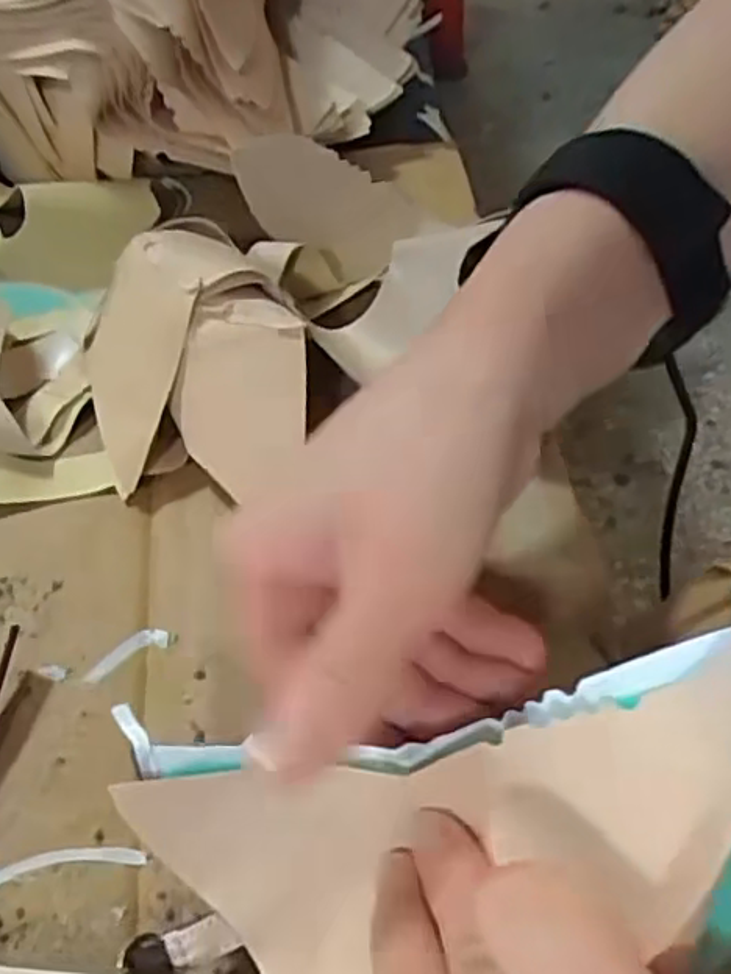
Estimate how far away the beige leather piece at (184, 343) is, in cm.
31.4
